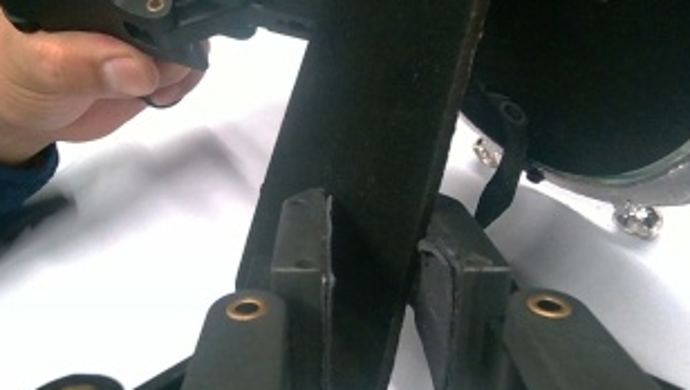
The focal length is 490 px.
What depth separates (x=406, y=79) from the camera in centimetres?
8.6

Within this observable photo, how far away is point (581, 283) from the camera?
14.8cm

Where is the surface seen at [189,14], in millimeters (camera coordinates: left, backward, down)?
(45, -141, -53)

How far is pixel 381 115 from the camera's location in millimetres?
90

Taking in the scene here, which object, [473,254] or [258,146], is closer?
[473,254]

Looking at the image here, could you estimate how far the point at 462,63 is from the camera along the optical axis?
3.04 inches

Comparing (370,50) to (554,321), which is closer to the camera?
(554,321)

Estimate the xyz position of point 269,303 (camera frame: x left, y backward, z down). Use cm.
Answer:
(1.1, -6.8, 1.5)

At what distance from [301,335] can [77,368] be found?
166mm

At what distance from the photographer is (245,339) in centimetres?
6.1

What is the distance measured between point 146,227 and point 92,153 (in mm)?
105

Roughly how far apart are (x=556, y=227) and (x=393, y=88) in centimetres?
10.1

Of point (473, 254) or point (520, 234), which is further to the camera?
point (520, 234)

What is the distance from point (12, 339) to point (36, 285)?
29 millimetres

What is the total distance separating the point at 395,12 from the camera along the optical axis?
0.09m

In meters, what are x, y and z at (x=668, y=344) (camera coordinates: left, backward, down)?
(-0.085, -0.130, 0.039)

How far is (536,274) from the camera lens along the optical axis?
0.508ft

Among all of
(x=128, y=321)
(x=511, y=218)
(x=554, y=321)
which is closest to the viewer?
(x=554, y=321)

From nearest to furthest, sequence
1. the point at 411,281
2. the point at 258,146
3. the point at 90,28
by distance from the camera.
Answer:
the point at 411,281 < the point at 90,28 < the point at 258,146

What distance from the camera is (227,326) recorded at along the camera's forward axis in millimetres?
63

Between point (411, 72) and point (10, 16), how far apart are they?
0.494ft

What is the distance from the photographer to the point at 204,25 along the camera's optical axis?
14.4 cm
